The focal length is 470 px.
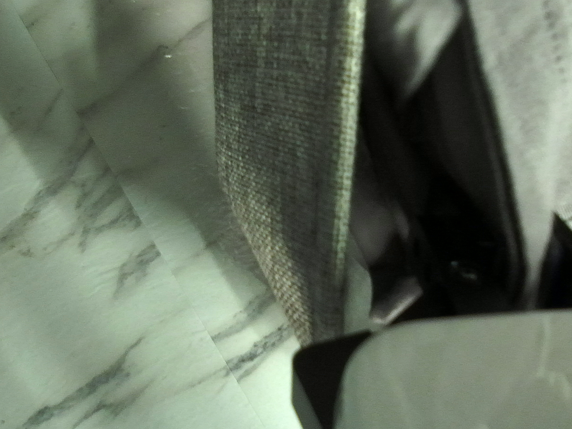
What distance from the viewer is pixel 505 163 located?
0.116m

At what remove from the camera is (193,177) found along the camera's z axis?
8.93 inches

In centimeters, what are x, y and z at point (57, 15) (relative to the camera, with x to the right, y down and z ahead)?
(-9.9, -8.6, 20.4)

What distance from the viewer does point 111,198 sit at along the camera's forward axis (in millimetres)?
223

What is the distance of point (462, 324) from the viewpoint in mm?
78

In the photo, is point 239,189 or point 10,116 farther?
point 10,116

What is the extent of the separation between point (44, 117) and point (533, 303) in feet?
0.673

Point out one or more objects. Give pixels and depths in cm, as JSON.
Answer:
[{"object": "basket wall", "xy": [283, 127], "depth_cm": 11.5}]

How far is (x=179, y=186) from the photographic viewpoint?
0.227 meters

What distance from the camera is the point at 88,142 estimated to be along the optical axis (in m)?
0.216

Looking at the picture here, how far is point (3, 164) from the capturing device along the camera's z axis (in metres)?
0.213

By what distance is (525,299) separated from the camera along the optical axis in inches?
4.91

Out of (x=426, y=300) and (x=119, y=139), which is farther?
(x=119, y=139)

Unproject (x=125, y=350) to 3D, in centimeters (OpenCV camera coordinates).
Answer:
(-8.2, 6.9, 24.0)

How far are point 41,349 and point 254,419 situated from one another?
0.117 m

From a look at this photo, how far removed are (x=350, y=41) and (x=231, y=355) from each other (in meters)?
0.195

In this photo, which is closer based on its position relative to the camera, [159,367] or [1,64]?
[1,64]

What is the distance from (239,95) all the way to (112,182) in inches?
4.57
